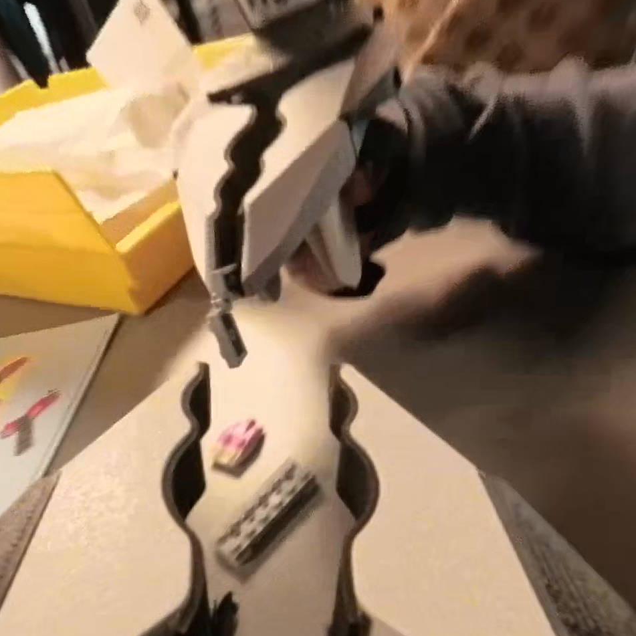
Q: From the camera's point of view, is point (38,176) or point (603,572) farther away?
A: point (38,176)
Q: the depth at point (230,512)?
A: ~8.3 inches
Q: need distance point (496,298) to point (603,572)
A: ~6.2 inches
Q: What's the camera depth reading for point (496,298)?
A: ~11.7 inches
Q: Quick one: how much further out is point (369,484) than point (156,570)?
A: ~1.0 inches
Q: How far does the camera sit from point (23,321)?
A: ~15.2 inches
